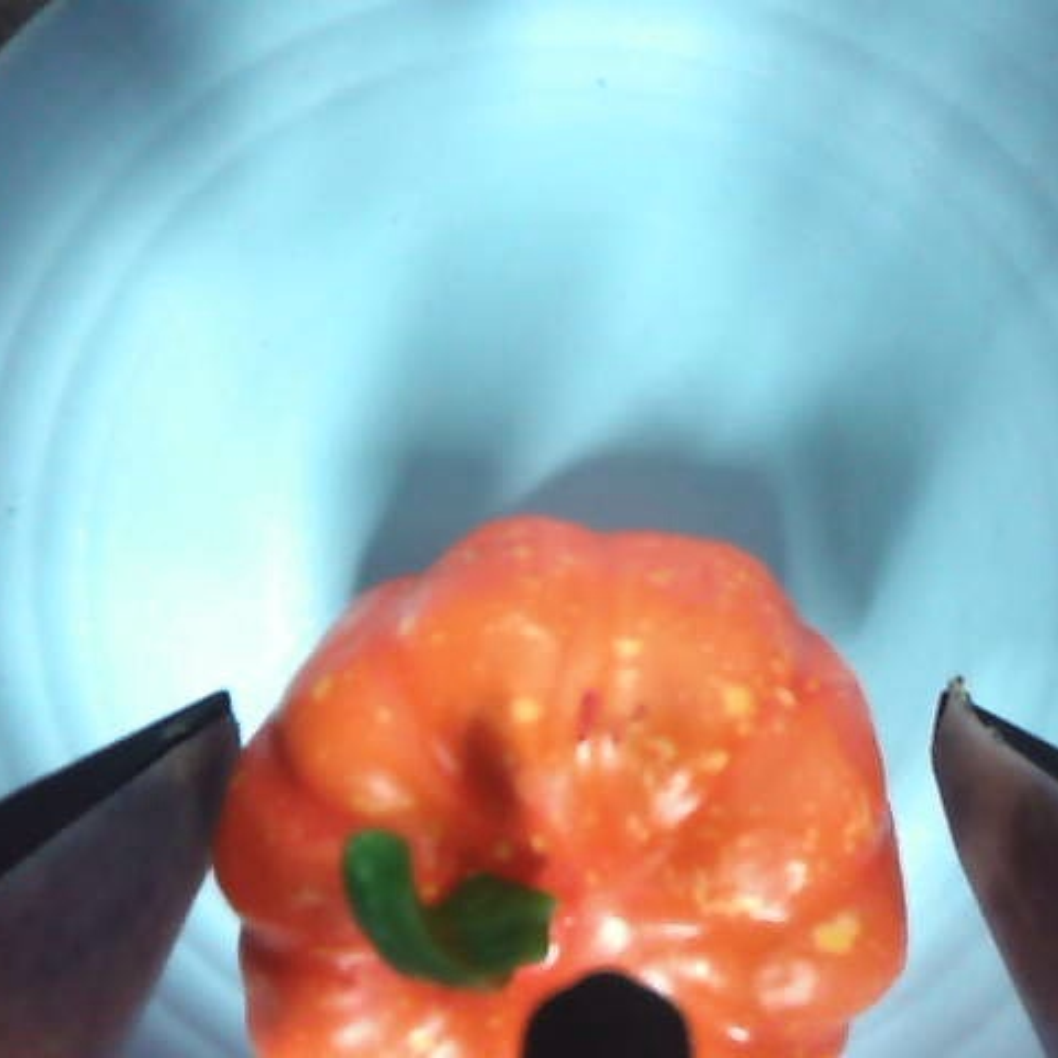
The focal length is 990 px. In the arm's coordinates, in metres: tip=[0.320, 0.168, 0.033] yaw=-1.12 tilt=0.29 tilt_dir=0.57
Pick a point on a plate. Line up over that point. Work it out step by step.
Plate: at (889, 296)
Where the gripper would land: (590, 718)
Gap right in the picture ≈ 0.043 m
Gap up in the picture ≈ 0.058 m
Picture right, in the arm's axes = (cos(yaw), sin(yaw)) = (cos(-1.12), sin(-1.12)) = (0.436, -0.900)
Picture up, in the arm's axes = (-sin(yaw), cos(yaw)) = (0.900, 0.436)
Move = gap right × picture right + gap up × picture up = 0.043 × (0.436, -0.900) + 0.058 × (0.900, 0.436) = (0.071, -0.013) m
New position = tip + move = (0.320, 0.168) + (0.071, -0.013) = (0.391, 0.155) m
Distance to move = √(0.071² + (-0.013)²) = 0.072 m
Lined up already (within 0.02 m)? 0.072 ≥ 0.02, so no
